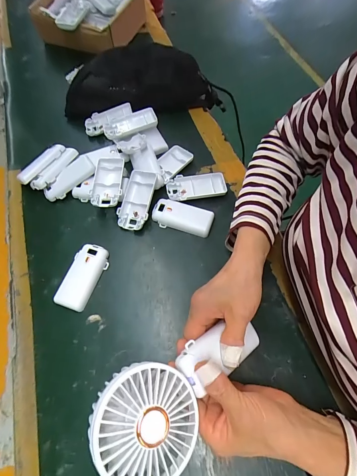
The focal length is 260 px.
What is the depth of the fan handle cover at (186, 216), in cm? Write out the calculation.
Edge pixels: (152, 210), (211, 226)
True size ≈ 9.4 cm
Size in the image = √((211 − 152)² + (226 − 210)²) = 61 px
Distance = focal length × true size / size in the image = 260 × 9.4 / 61 = 40.1 cm
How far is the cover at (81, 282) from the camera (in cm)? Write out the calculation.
Edge pixels: (99, 245), (66, 308)
True size ≈ 9.9 cm
Size in the image = √((99 − 66)² + (308 − 245)²) = 71 px
Distance = focal length × true size / size in the image = 260 × 9.9 / 71 = 36.3 cm
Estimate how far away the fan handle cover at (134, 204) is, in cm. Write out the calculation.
Edge pixels: (142, 171), (128, 230)
True size ≈ 9.6 cm
Size in the image = √((142 − 128)² + (230 − 171)²) = 61 px
Distance = focal length × true size / size in the image = 260 × 9.6 / 61 = 40.9 cm
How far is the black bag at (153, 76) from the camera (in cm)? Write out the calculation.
Edge pixels: (64, 112), (222, 101)
True size ≈ 31.0 cm
Size in the image = √((222 − 64)² + (112 − 101)²) = 158 px
Distance = focal length × true size / size in the image = 260 × 31.0 / 158 = 51.0 cm
